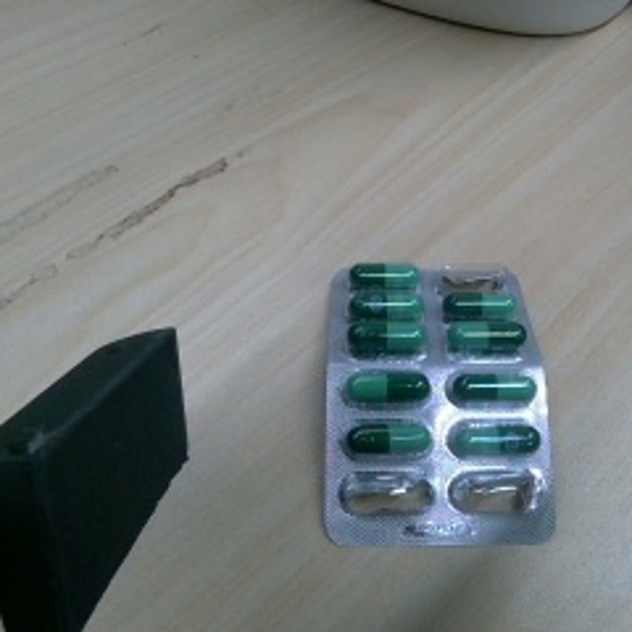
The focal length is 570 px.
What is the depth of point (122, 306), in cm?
17.1
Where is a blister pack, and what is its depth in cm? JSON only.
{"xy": [438, 477], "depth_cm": 14.7}
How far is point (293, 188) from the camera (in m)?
0.20
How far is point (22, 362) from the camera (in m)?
0.16
